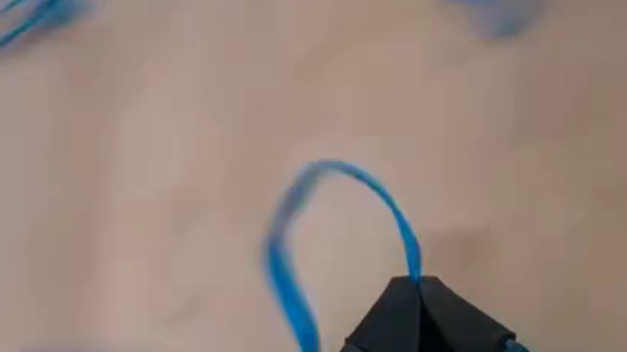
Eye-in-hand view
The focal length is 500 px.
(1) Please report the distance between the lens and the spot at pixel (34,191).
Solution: 0.266 meters
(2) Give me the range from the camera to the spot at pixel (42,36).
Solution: 0.296 meters
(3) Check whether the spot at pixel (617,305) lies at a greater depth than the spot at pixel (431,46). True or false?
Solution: False
